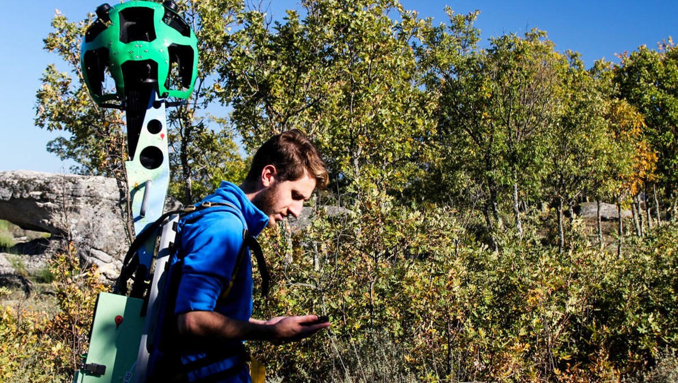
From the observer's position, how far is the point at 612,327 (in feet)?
17.9

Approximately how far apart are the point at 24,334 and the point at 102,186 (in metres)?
9.89

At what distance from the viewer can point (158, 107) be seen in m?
2.77

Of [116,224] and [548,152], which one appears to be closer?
[116,224]

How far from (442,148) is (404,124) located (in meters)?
9.64

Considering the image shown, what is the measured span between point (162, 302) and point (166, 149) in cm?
102

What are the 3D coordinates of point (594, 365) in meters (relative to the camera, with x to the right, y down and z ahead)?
(2.32, 1.58, 5.08)

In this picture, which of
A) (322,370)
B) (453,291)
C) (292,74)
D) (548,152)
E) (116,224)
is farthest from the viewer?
(548,152)

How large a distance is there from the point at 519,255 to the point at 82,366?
13.8 feet

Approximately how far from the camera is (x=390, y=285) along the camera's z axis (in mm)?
4961

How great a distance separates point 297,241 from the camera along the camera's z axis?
6.51 m

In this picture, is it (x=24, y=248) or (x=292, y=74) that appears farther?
(x=24, y=248)

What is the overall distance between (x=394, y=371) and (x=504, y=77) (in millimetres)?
19085

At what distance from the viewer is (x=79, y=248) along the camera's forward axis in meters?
14.0

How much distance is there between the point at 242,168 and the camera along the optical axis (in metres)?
21.0

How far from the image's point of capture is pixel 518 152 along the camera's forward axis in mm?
21562

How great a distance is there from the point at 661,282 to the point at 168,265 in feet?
17.9

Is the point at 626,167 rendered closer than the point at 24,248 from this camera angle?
No

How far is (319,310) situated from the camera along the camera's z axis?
197 inches

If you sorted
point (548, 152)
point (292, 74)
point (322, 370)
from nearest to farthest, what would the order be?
point (322, 370), point (292, 74), point (548, 152)

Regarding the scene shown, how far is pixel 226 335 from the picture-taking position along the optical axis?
1.80 metres

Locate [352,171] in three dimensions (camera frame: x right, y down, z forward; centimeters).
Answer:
(13, -19, 543)

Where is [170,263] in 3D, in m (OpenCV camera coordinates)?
(-0.59, 0.25, 1.96)
